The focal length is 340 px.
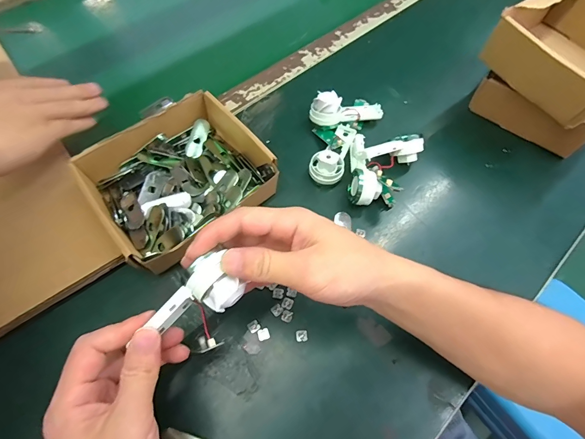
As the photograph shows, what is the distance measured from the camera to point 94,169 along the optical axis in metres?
0.358

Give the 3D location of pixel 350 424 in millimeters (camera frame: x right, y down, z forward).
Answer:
(50, 175, 289)

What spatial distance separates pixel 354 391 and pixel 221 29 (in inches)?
25.16

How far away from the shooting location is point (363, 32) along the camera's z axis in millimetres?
534

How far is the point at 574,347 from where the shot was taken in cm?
26.0

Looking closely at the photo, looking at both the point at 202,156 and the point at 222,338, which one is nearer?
the point at 222,338

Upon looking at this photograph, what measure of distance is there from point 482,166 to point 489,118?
0.081 meters

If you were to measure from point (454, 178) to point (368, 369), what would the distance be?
24.6 cm

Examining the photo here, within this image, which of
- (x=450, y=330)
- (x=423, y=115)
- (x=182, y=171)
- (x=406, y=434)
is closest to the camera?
(x=450, y=330)

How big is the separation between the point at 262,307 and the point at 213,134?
0.222m

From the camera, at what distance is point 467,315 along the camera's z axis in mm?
252

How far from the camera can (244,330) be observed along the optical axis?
322mm

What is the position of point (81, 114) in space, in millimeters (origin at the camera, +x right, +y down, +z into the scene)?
(-231, -115, 369)

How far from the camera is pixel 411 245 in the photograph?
1.221 feet

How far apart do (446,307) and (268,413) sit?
174mm

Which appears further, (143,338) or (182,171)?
(182,171)

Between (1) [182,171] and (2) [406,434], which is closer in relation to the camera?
(2) [406,434]

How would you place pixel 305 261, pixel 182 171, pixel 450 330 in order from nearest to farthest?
pixel 305 261, pixel 450 330, pixel 182 171

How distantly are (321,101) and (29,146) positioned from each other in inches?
12.09

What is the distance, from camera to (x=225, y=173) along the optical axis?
376mm

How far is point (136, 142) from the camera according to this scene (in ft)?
1.223

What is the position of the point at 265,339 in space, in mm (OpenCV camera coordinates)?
(-25, 113, 316)

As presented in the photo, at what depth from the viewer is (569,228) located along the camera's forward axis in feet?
1.265
